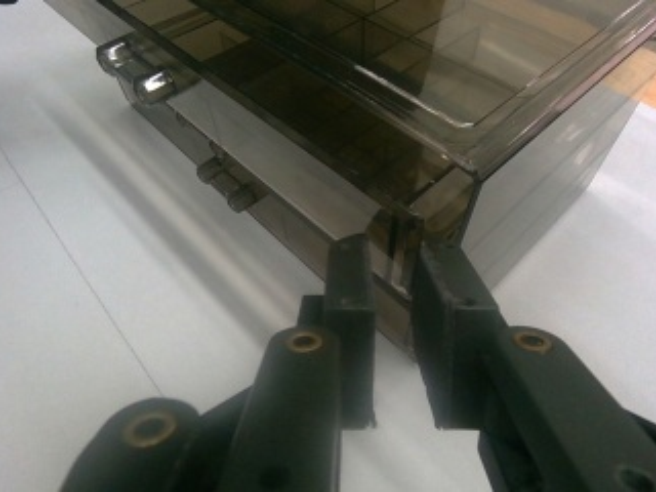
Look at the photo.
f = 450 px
Find the depth of the point at column 431, row 464. No need to be exact. Use a full sentence.
Answer:
In camera coordinates, the point at column 431, row 464 has a depth of 152 millimetres.
Find the depth of the point at column 21, row 167. No need to be exact. Use a full sentence.
Answer:
In camera coordinates, the point at column 21, row 167 has a depth of 252 millimetres.
Find the depth of the point at column 654, row 382. No need to be exact. Use a full sentence.
Answer:
In camera coordinates, the point at column 654, row 382 has a depth of 162 millimetres.
Find the depth of the point at column 613, row 173. No need to be exact. Use a full sentence.
Answer:
In camera coordinates, the point at column 613, row 173 has a depth of 225 millimetres.
Find the depth of the point at column 589, row 195. No need to be exact. Use a full sentence.
Answer:
In camera coordinates, the point at column 589, row 195 has a depth of 216 millimetres.
Find the depth of the point at column 226, row 378. No need to be exact. Use a full sentence.
Answer:
In camera coordinates, the point at column 226, row 378 has a depth of 174 millimetres.
From where this photo was taken, how far away is the point at column 380, row 191? No need to be exact. Use a full sentence.
Answer:
Looking through the camera, the point at column 380, row 191 is about 83 millimetres away.
